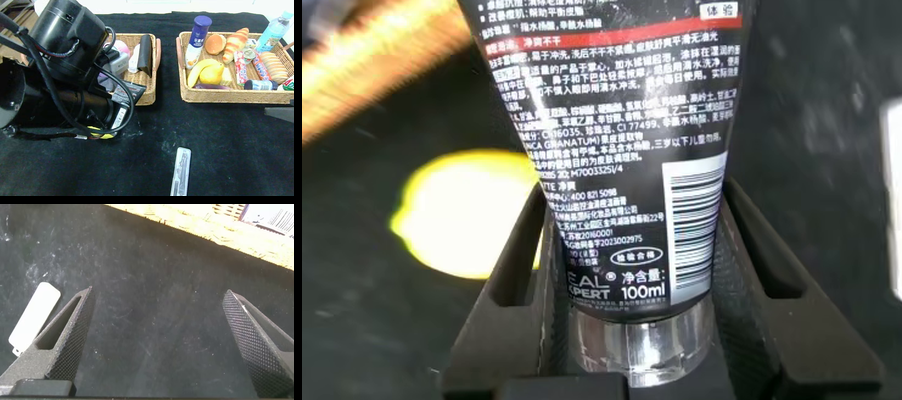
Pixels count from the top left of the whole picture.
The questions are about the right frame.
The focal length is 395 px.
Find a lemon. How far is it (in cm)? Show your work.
Pixel: (466, 216)
Edges: (428, 266), (486, 150)
Span in the image = √((486 - 428)² + (266 - 150)²) = 130 px
True span ≈ 6.3 cm
Distance from the camera = focal length · true span / span in the image = 395 · 6.3 / 130 = 19.1 cm
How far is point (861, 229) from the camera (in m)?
0.240
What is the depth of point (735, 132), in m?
0.223
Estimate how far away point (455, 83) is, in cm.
21.4
